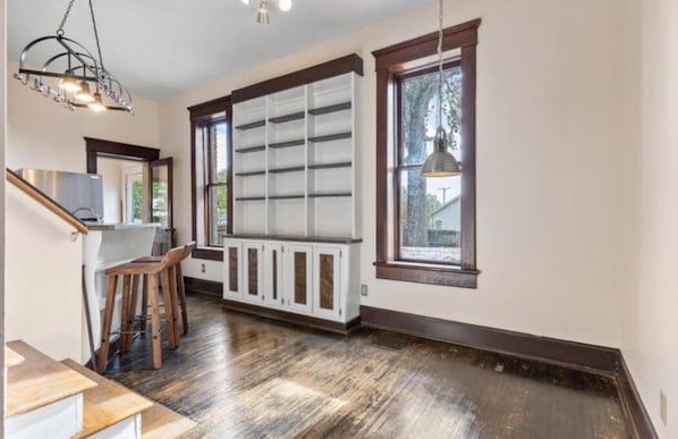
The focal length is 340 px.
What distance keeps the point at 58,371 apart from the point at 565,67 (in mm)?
3733

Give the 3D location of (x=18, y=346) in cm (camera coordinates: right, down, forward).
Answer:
(-179, 71, 194)

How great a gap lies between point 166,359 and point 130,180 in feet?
21.8

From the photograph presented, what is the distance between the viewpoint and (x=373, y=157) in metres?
3.55

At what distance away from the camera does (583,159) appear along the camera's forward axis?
252 centimetres

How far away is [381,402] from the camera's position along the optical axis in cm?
215

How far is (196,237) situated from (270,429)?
398cm

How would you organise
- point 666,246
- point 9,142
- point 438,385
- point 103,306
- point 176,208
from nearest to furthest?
point 666,246, point 438,385, point 103,306, point 9,142, point 176,208

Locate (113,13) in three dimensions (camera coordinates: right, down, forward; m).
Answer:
(-2.18, -2.00, 3.30)

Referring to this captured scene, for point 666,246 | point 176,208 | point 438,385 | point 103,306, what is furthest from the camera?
point 176,208

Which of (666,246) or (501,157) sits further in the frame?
(501,157)

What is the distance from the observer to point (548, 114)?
2648 mm

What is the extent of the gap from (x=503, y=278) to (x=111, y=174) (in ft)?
27.9

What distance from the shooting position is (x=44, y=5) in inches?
125

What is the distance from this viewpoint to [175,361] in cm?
277

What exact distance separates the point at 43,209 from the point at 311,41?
3041 millimetres

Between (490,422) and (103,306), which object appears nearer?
(490,422)

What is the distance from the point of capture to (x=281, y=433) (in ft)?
6.07

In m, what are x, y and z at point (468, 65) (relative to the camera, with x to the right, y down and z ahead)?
(1.14, -1.36, 2.98)

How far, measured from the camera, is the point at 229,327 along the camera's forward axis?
143 inches

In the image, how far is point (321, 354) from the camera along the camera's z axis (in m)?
2.91

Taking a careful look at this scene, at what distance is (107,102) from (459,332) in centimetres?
591

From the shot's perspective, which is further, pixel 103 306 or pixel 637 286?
pixel 103 306
